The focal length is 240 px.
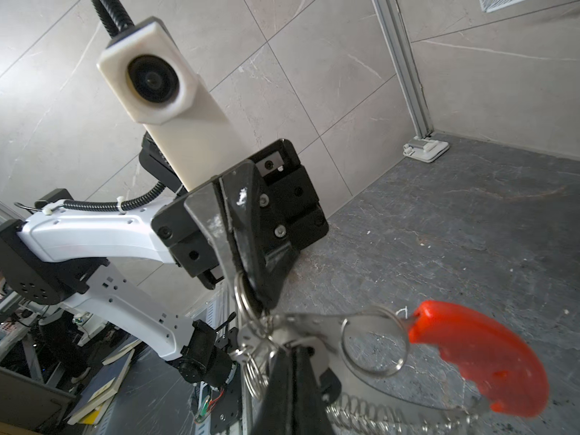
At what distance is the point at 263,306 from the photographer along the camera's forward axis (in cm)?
9.3

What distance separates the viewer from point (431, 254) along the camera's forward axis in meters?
0.449

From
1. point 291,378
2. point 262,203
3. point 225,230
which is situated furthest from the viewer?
point 262,203

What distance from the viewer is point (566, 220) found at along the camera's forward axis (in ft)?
1.168

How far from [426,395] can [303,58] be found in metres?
0.684

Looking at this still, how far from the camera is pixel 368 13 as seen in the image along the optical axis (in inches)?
24.00

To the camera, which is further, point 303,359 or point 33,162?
point 33,162

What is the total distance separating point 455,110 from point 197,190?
27.89 inches

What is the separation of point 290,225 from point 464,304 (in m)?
0.347

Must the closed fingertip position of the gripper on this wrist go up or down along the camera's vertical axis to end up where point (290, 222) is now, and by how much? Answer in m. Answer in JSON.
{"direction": "up", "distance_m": 0.047}

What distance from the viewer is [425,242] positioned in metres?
0.472

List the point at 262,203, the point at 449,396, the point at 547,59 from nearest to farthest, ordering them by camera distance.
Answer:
the point at 262,203 → the point at 449,396 → the point at 547,59

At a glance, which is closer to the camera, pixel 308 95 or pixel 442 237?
pixel 442 237

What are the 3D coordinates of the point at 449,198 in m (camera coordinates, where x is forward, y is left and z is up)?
(0.509, -0.338, 0.038)

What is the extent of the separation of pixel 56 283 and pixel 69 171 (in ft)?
1.320

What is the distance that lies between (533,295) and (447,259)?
117 mm

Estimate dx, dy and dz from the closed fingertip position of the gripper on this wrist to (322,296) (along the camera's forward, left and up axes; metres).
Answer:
(0.441, -0.071, -0.112)

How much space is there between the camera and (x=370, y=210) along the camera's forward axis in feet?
2.070

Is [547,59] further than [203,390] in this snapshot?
No

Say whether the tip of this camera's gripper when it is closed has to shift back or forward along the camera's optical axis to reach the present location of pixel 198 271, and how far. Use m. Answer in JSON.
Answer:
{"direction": "forward", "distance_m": 0.077}

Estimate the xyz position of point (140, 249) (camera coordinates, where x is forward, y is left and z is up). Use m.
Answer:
(0.287, 0.173, -0.035)

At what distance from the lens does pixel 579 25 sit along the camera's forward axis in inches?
13.12

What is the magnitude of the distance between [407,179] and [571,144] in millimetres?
283

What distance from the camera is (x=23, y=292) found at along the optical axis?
335mm

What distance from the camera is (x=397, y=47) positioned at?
0.636 meters

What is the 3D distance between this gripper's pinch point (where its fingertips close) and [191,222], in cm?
9.8

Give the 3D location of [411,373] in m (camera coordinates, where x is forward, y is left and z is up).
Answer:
(0.343, -0.174, -0.208)
